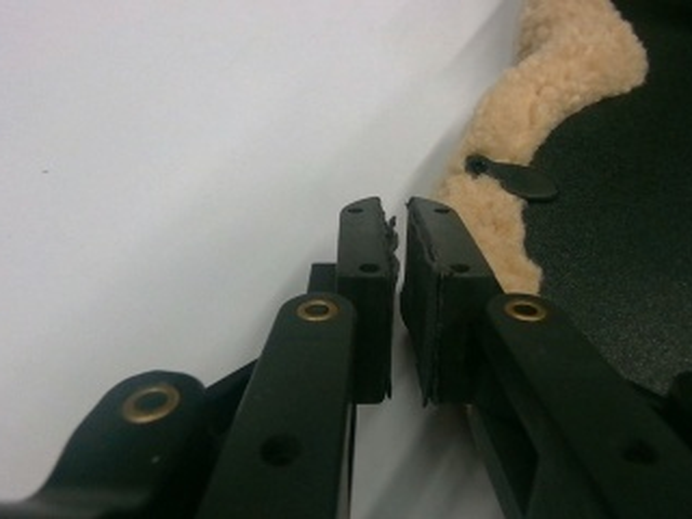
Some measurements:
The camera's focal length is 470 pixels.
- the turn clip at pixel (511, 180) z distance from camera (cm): 12.2
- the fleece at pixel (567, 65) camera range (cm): 13.5
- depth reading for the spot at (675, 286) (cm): 10.7
